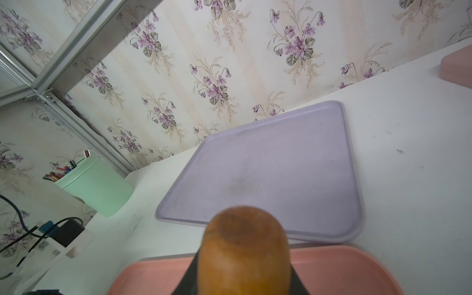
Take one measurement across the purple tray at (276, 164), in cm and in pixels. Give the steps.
True size ≈ 38.9 cm
Edges: (157, 207), (354, 167)
Size in the image = √((354 - 157)² + (207 - 167)²) = 201 px
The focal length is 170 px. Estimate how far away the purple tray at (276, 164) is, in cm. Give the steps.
Depth = focal length · true size / size in the image = 170 · 38.9 / 201 = 32.9 cm
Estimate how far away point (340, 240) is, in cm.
17.4
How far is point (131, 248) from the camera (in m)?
0.34
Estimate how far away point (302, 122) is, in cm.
35.5
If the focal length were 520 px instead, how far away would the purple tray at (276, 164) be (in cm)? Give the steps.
Depth = focal length · true size / size in the image = 520 · 38.9 / 201 = 100.6 cm
